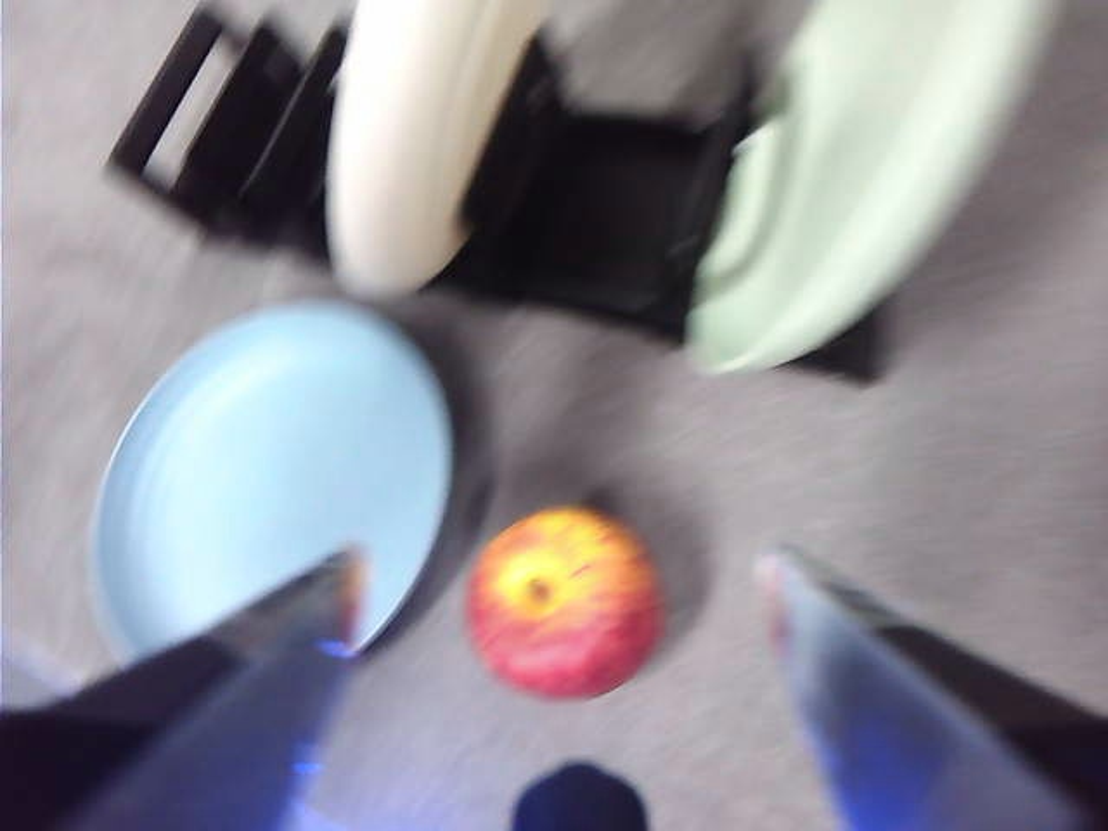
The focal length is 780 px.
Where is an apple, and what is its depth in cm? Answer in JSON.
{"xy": [563, 599], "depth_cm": 27.7}
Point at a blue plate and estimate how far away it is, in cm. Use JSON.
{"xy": [269, 457], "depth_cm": 41.0}
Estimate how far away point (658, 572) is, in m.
0.331
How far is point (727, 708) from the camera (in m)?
0.305
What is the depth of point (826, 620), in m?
0.117
